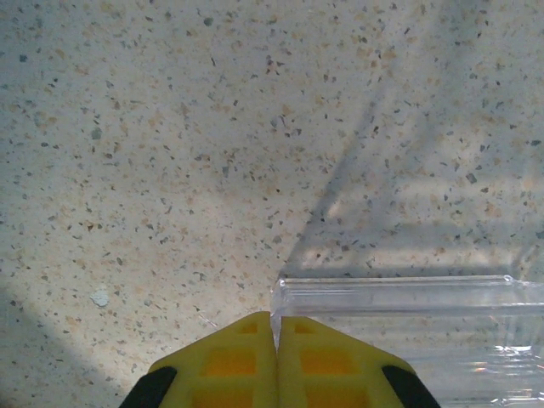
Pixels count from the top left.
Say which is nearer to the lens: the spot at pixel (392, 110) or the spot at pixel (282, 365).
the spot at pixel (282, 365)
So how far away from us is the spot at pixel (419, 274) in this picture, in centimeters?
14.3 cm
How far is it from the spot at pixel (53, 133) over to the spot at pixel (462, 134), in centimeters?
16.6 cm
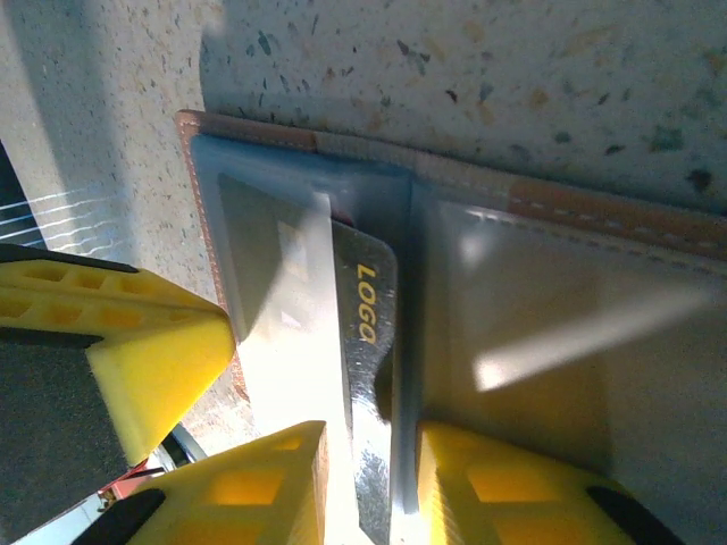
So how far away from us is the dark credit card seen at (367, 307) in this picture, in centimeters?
7.9 cm
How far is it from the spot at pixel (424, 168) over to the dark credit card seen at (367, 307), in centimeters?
2.6 cm
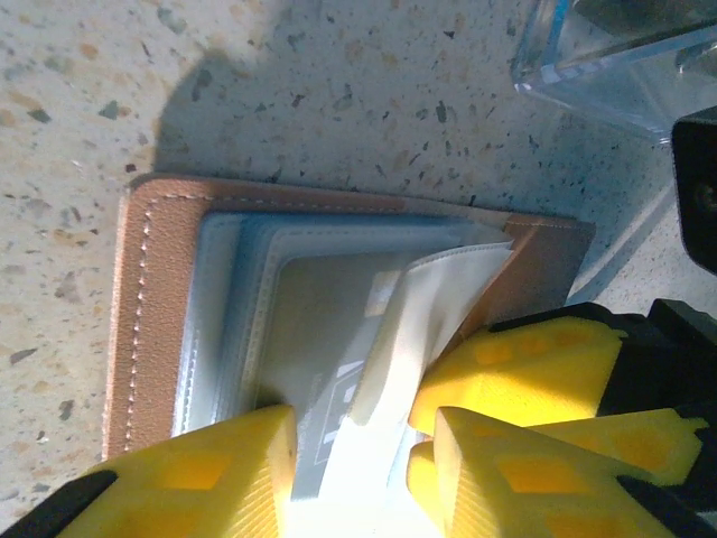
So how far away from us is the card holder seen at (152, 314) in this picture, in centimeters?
8.0 cm
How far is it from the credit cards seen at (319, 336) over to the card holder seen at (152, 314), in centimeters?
3.4 cm
